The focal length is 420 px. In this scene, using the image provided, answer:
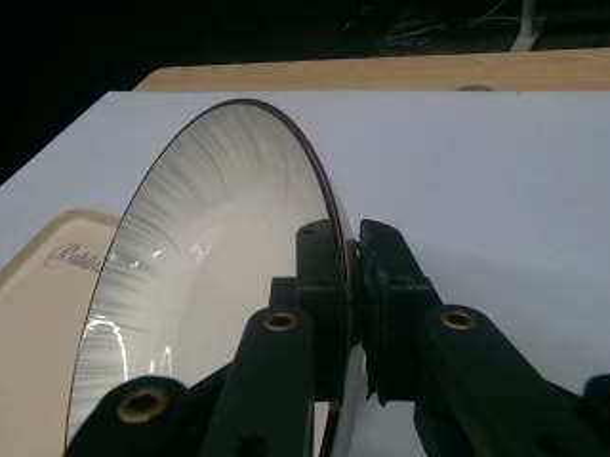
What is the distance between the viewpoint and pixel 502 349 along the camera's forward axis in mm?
61

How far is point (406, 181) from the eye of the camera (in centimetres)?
32.8

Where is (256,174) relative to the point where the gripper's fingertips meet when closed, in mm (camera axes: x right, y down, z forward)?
(-30, -28, 56)

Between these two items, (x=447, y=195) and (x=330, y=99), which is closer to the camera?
(x=447, y=195)

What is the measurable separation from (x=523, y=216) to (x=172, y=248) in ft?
0.733

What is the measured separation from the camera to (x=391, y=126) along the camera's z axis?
378 mm

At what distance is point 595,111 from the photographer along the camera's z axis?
12.27 inches

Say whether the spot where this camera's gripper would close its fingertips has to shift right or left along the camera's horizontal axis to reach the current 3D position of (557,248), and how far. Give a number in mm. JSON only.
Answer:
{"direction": "right", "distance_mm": 145}

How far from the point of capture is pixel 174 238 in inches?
7.65

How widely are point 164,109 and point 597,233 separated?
50.5 cm

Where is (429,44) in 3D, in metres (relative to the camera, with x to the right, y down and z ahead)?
(0.516, -0.760, 1.698)

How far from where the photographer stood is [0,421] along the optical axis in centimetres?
30.0

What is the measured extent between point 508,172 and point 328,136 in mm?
166

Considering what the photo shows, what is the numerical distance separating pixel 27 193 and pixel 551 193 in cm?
57.1

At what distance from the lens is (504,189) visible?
0.960ft

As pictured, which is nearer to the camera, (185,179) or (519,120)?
(185,179)

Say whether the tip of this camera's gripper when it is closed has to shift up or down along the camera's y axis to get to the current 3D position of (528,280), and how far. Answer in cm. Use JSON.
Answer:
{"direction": "down", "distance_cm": 2.5}

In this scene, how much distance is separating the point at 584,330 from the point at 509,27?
68.85 inches

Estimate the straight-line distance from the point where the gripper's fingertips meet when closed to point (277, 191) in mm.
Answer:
58

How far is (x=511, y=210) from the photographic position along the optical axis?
280 millimetres

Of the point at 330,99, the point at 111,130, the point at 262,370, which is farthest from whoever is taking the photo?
the point at 111,130

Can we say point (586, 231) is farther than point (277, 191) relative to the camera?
Yes

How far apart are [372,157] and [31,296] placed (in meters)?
0.336

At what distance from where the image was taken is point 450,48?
5.355ft

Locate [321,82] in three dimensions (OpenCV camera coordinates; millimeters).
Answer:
(20, -175, 498)

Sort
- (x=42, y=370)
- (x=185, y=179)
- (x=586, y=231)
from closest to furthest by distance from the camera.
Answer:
(x=185, y=179), (x=586, y=231), (x=42, y=370)

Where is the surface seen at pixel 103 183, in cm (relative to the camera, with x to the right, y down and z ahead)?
(-23.1, -5.1, 47.7)
